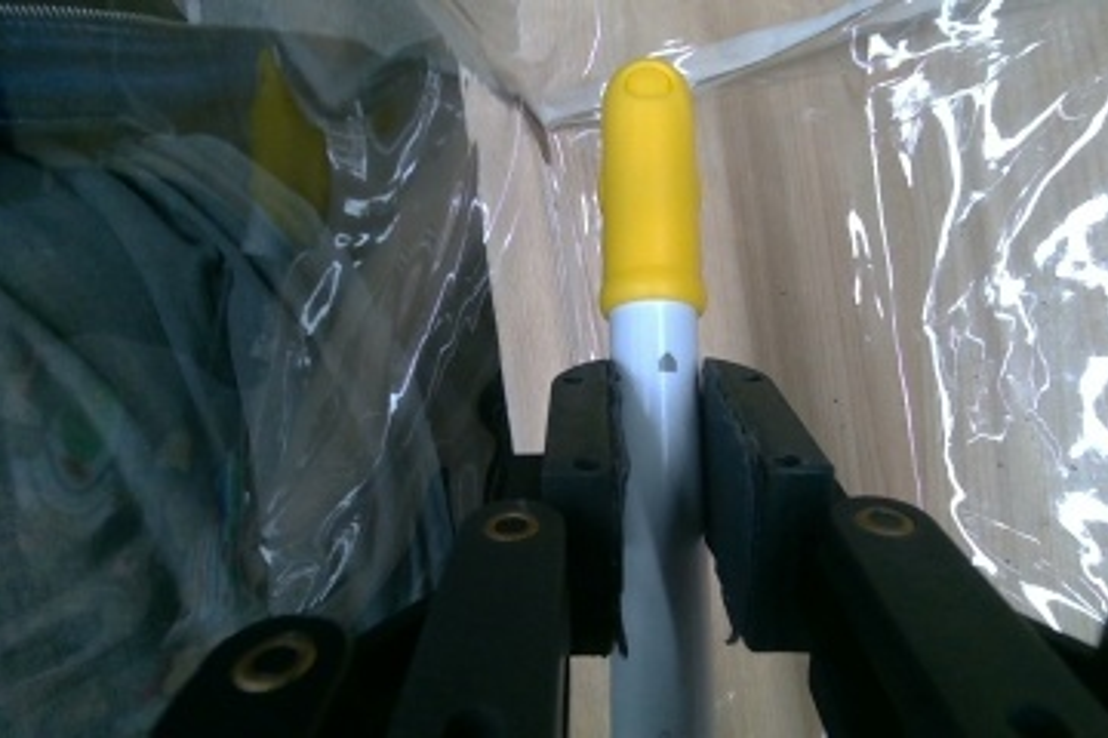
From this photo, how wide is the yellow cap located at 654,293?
My estimate is 1.7 centimeters.
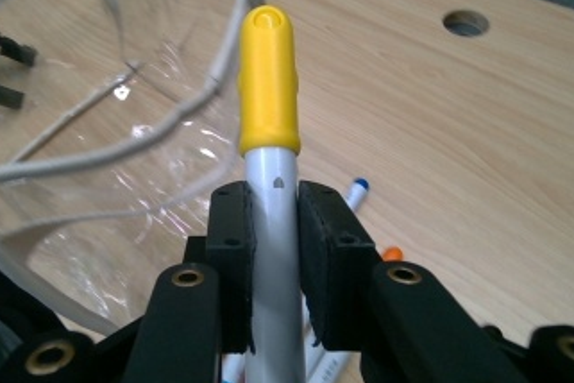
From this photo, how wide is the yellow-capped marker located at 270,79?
My estimate is 1.9 centimeters.
